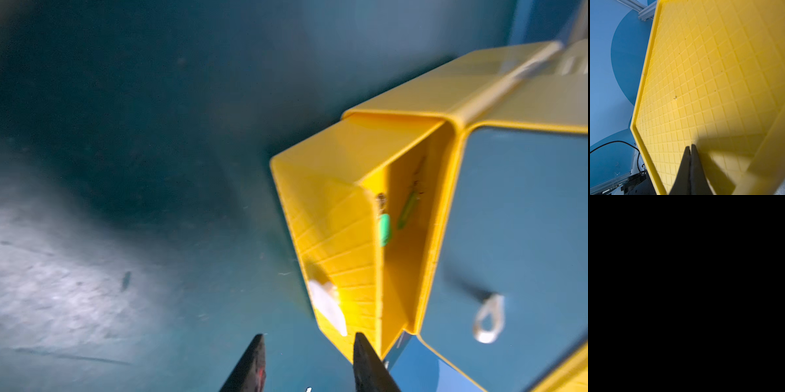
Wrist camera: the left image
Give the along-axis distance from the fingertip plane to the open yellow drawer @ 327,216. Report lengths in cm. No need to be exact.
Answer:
3 cm more.
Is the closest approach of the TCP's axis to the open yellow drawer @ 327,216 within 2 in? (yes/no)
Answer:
yes
